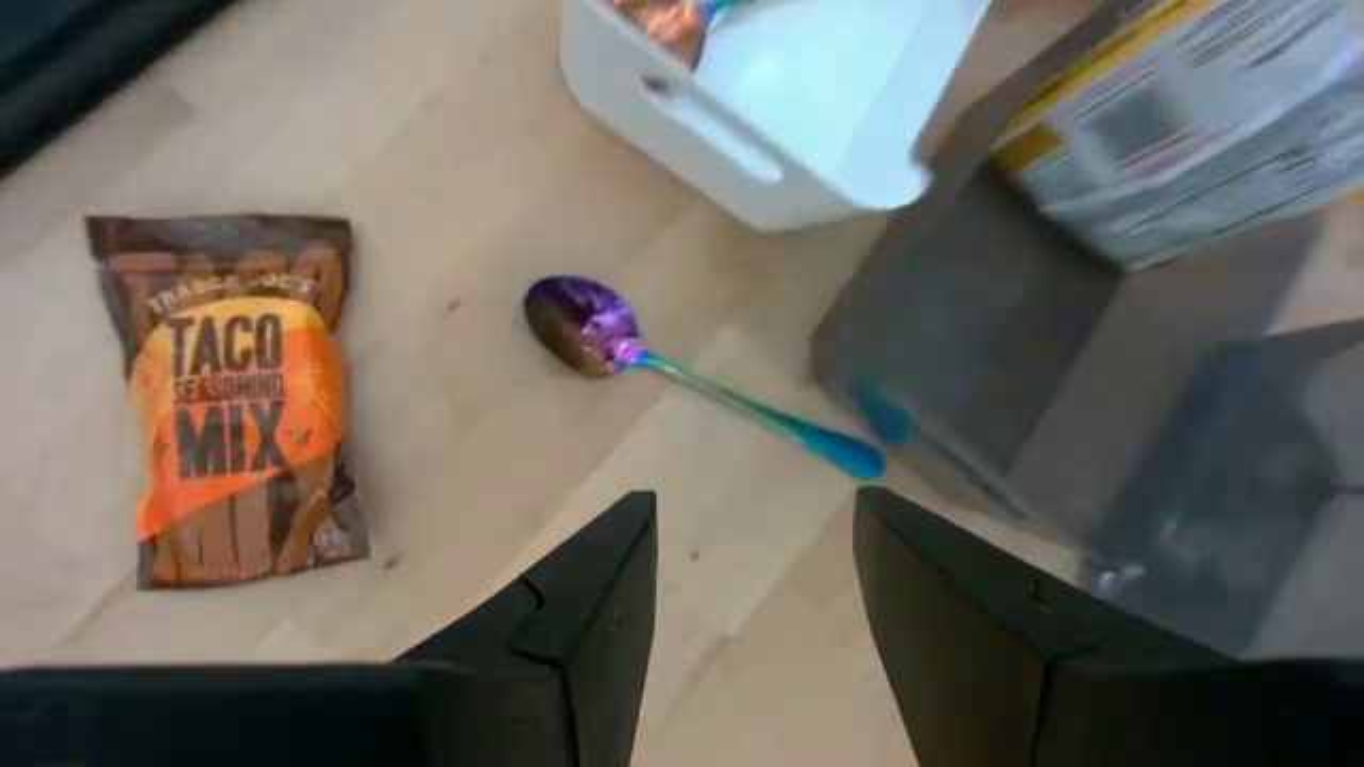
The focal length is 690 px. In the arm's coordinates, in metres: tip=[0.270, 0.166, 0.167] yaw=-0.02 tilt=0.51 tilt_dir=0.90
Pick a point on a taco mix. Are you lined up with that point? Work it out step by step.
Taco mix: at (237, 395)
Going straight down, the gripper lands at: (575, 460)
Gap right in the image ≈ -0.112 m
Gap up in the image ≈ 0.024 m
Image right, in the arm's axes = (cos(yaw), sin(yaw)) = (cos(-0.02), sin(-0.02)) = (1.000, -0.020)
Image up, in the arm's axes = (-sin(yaw), cos(yaw)) = (0.020, 1.000)
Move = gap right × image right + gap up × image up = -0.112 × (1.000, -0.020) + 0.024 × (0.020, 1.000) = (-0.112, 0.026) m
Target = tip + move = (0.270, 0.166) + (-0.112, 0.026) = (0.158, 0.192) m
Distance to move = √((-0.112)² + 0.026²) = 0.115 m
Lined up (within 0.02 m)? 0.115 ≥ 0.02, so no
